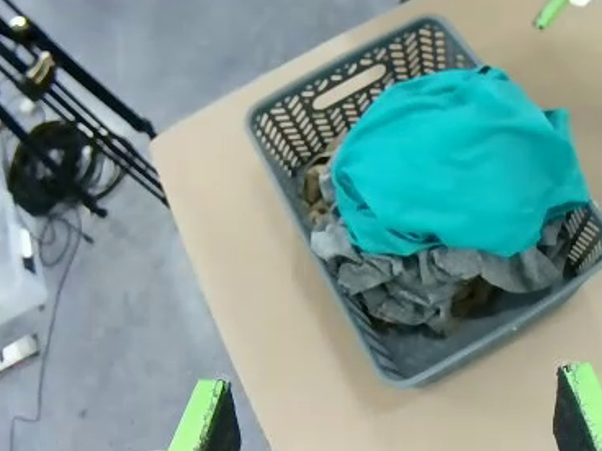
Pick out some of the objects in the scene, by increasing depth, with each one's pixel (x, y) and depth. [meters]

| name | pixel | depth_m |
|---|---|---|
| teal cloth | [455, 159] | 0.410 |
| gray cloth | [422, 288] | 0.495 |
| coiled black cable | [33, 187] | 1.774 |

